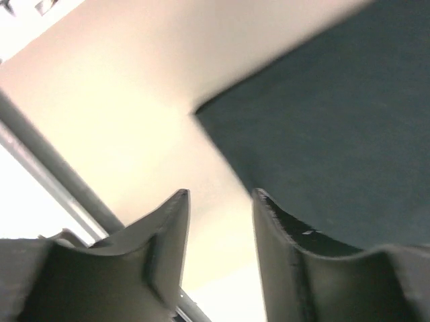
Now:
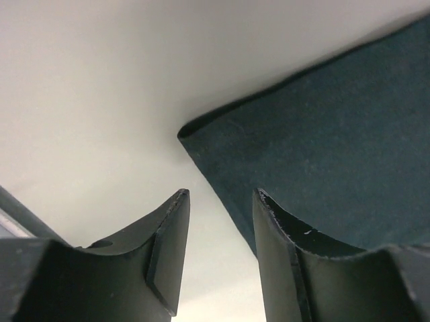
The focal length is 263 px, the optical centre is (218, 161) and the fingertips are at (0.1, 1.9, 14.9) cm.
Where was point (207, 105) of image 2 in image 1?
[212, 88]
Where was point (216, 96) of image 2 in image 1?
[218, 81]
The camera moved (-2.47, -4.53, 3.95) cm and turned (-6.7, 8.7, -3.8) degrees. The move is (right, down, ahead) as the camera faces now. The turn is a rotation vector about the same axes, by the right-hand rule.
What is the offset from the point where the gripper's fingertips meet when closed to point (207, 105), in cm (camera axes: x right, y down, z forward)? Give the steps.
In image 1: (212, 88)
Lens distortion: small
Without the rotation = (212, 88) rotated by (6.7, -8.7, 3.8) degrees = (177, 51)
Disparity in y = 51 - 105 = -54 px
Pixels from centre = 51 - 161 = -110 px
Depth = (focal length * move down - pixels from centre * move ahead) / disparity = (263 * (-4.53) - (-110) * 3.95) / (-54) = (-1191.39 - (-434.5)) / (-54) = -756.89 / (-54) = 14.0 cm
Right of the camera = (x - centre x) * depth / focal length = (207 - 218) * 14.0 / 263 = -0.6 cm
Down from the camera = (y - centre y) * depth / focal length = (105 - 161) * 14.0 / 263 = -3.0 cm
Offset = (right, down, depth) - fingertips = (-0.6, -3.0, 14.0) - (0.1, 1.9, 14.9) = (-0.7, -4.9, -0.9) cm
Between the fingers? no
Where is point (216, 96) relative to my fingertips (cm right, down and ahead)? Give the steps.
In image 1: (218, 81)
Lens distortion: small
Without the rotation = (218, 81) rotated by (6.7, -8.7, 3.8) degrees = (184, 44)
Disparity in y = 44 - 96 = -52 px
Pixels from centre = 44 - 161 = -117 px
Depth = (focal length * move down - pixels from centre * move ahead) / disparity = (263 * (-4.53) - (-117) * 3.95) / (-52) = (-1191.39 - (-462.15)) / (-52) = -729.24 / (-52) = 14.0 cm
Right of the camera = (x - centre x) * depth / focal length = (216 - 218) * 14.0 / 263 = -0.1 cm
Down from the camera = (y - centre y) * depth / focal length = (96 - 161) * 14.0 / 263 = -3.5 cm
Offset = (right, down, depth) - fingertips = (-0.1, -3.5, 14.0) - (0.1, 1.9, 14.9) = (-0.2, -5.4, -0.9) cm
Between the fingers? no
